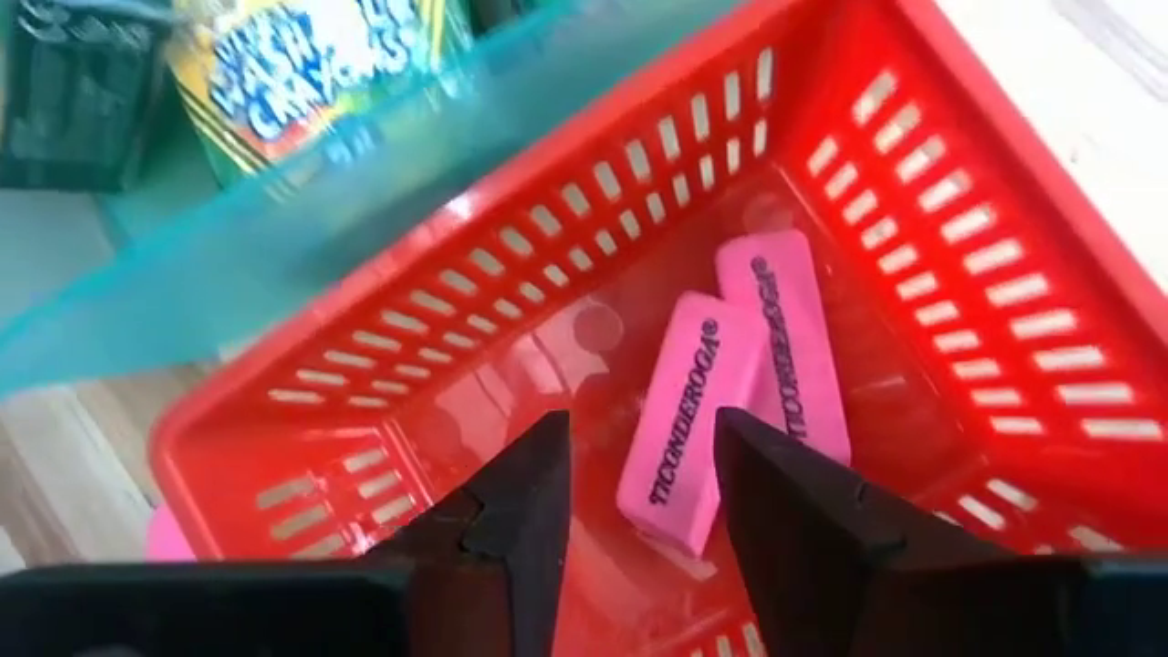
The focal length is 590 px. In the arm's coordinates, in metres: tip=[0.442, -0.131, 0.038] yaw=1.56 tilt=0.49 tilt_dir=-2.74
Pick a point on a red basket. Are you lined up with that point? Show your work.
Red basket: pixel (1022, 347)
Going straight down, the gripper lands at: (663, 423)
Offset right in the picture ≈ 0.067 m
Offset up in the picture ≈ 0.015 m
Picture right, in the arm's axes = (cos(yaw), sin(yaw)) = (cos(1.56), sin(1.56)) = (0.011, 1.000)
Picture up, in the arm's axes = (-sin(yaw), cos(yaw)) = (-1.000, 0.011)
Move = offset right × picture right + offset up × picture up = 0.067 × (0.011, 1.000) + 0.015 × (-1.000, 0.011) = (-0.014, 0.067) m
Target = tip + move = (0.442, -0.131) + (-0.014, 0.067) = (0.428, -0.064) m
Length of the move = √((-0.014)² + 0.067²) = 0.068 m
Lined up (within 0.02 m)? 0.068 ≥ 0.02, so no
